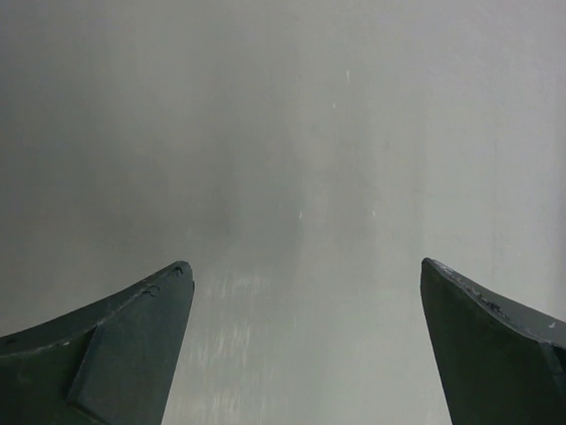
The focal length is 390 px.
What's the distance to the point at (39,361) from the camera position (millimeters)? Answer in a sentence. The point at (39,361) sits about 67 millimetres away.
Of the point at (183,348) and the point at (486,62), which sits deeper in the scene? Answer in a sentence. It's the point at (486,62).
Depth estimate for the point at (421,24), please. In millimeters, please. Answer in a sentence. The camera is 294 millimetres from the point at (421,24).
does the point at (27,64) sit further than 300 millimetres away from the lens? no
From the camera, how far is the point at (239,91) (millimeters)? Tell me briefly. 215 millimetres, roughly.
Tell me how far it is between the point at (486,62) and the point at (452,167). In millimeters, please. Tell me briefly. Close to 110 millimetres.
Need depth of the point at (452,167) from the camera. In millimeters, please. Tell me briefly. Maybe 307 millimetres.
